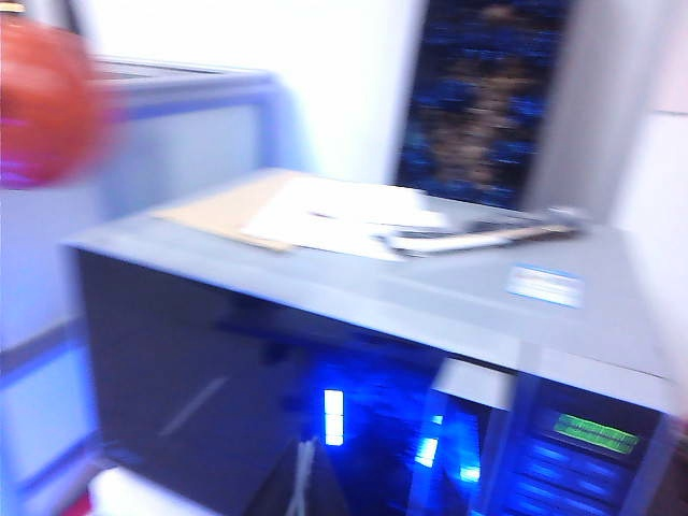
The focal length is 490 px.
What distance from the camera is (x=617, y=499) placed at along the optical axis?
0.288m

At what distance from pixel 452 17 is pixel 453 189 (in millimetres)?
250

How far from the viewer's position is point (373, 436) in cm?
33.8

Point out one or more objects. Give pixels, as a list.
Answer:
- orange (46, 102)

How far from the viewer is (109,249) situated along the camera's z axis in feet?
1.283

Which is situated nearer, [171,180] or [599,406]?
[599,406]

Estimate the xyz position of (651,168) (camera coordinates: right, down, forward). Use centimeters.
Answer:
(36.2, -10.6, 59.0)

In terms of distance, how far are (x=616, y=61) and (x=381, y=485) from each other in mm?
693

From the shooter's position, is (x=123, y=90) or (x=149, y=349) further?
(x=123, y=90)

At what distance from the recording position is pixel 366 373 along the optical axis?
1.070 ft

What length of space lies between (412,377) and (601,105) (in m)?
0.634

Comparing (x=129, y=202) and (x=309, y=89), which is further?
(x=309, y=89)

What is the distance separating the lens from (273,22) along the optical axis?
2.971 ft

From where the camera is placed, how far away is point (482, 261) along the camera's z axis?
0.417m

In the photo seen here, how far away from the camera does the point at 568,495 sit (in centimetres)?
30.0

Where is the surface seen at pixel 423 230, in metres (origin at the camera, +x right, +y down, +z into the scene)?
(0.069, -0.024, 0.463)

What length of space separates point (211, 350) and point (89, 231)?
15.4cm

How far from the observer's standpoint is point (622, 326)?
334mm
